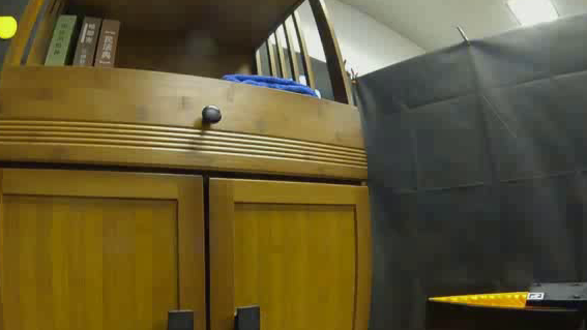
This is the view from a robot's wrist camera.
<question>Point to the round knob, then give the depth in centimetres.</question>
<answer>211,115, 41.4 centimetres</answer>
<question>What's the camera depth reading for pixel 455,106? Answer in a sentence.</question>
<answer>The camera depth at pixel 455,106 is 122.9 centimetres.</answer>
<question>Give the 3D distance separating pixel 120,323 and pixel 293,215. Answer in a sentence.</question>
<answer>The actual distance between pixel 120,323 and pixel 293,215 is close to 28.4 centimetres.</answer>
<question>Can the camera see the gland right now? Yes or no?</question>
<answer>no</answer>
